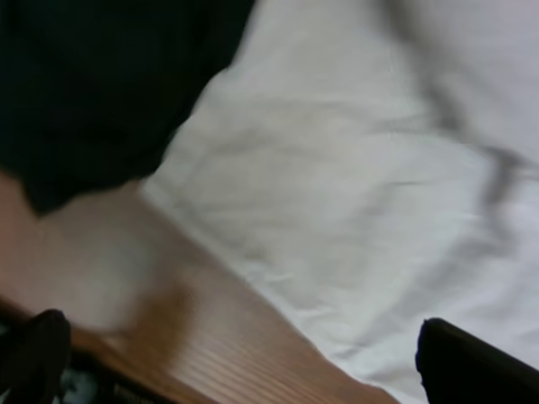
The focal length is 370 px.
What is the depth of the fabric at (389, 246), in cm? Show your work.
True size ~ 22.1 cm
Edges: (308, 338), (475, 151)
Size in pixels = sqrt((475 - 308)**2 + (338 - 151)**2) = 251 px
Depth = focal length * true size / size in pixels = 370 * 22.1 / 251 = 32.6 cm
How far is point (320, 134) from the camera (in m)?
0.30
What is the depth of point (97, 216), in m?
0.30
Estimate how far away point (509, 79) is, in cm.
30.1
